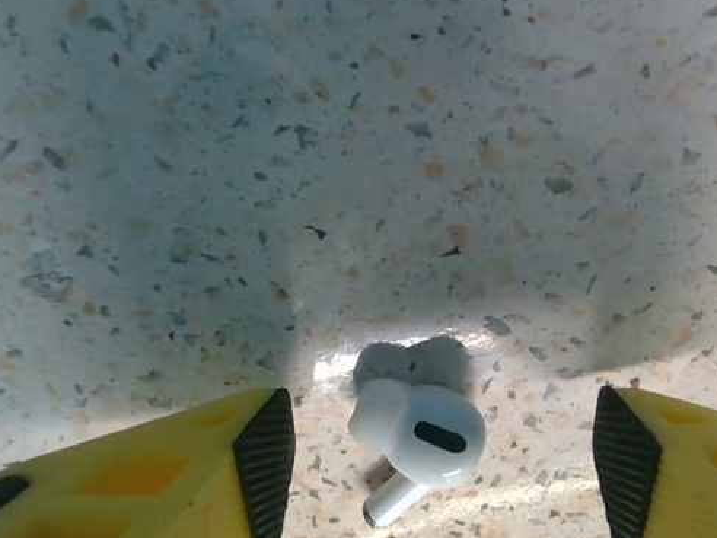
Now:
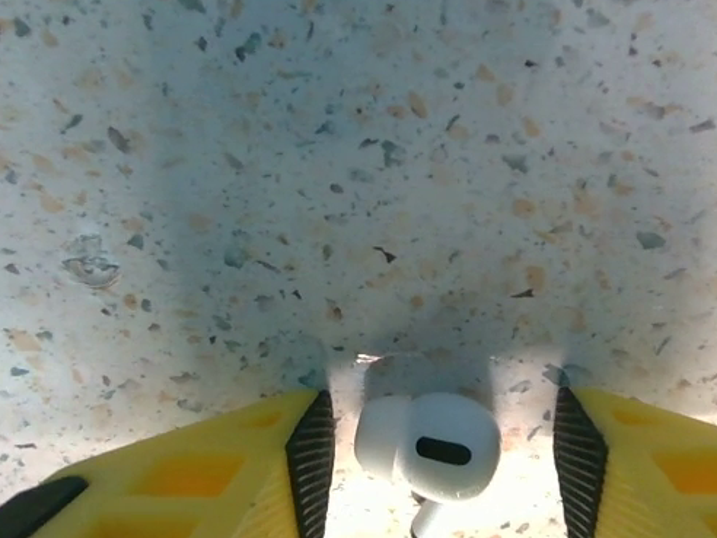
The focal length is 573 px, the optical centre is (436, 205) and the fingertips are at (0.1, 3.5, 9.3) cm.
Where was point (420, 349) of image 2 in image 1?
[365, 318]
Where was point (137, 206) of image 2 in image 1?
[81, 218]
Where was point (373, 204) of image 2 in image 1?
[297, 186]
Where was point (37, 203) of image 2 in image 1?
out of view
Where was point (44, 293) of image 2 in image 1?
[8, 313]
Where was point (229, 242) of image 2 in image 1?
[171, 240]
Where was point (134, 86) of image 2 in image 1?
[61, 107]
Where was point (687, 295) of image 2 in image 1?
[604, 232]
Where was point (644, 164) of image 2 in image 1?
[538, 114]
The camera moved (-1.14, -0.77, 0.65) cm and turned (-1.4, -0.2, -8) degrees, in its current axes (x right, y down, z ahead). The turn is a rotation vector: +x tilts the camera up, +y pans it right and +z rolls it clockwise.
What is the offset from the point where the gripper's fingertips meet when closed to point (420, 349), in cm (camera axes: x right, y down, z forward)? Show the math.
Match in image 1: (365, 318)
Lens distortion: small
With the camera's turn undone = (365, 318) rotated by (1.4, 0.2, 8) degrees = (353, 293)
Shift in x = 353 − 420 = -67 px
Pixels from centre = 353 − 436 = -83 px
Depth = (focal length × move right − pixels from centre × move ahead) ÷ shift = (573 × (-1.14) − (-83) × 0.65) ÷ (-67) = (-653.22 − (-53.95)) ÷ (-67) = -599.27 ÷ (-67) = 8.9 cm
Right of the camera = (x − centre x) × depth ÷ focal length = (420 − 436) × 8.9 ÷ 573 = -0.2 cm
Down from the camera = (y − centre y) × depth ÷ focal length = (349 − 205) × 8.9 ÷ 573 = 2.2 cm
From the fingertips = (right, down, depth) − fingertips = (-0.2, 2.2, 8.9) − (0.1, 3.5, 9.3) = (-0.3, -1.3, -0.4) cm
Between the fingers? maybe
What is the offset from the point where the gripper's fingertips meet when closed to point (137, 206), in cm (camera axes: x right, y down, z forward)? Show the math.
Match in image 1: (81, 218)
Lens distortion: small
With the camera's turn undone = (81, 218) rotated by (1.4, 0.2, 8) degrees = (86, 155)
Shift in x = 86 − 137 = -51 px
Pixels from centre = 86 − 436 = -350 px
Depth = (focal length × move right − pixels from centre × move ahead) ÷ shift = (573 × (-1.14) − (-350) × 0.65) ÷ (-51) = (-653.22 − (-227.5)) ÷ (-51) = -425.72 ÷ (-51) = 8.3 cm
Right of the camera = (x − centre x) × depth ÷ focal length = (137 − 436) × 8.3 ÷ 573 = -4.3 cm
Down from the camera = (y − centre y) × depth ÷ focal length = (206 − 205) × 8.3 ÷ 573 = 0.0 cm
From the fingertips = (right, down, depth) − fingertips = (-4.3, 0.0, 8.3) − (0.1, 3.5, 9.3) = (-4.4, -3.5, -1.0) cm
Between the fingers? no
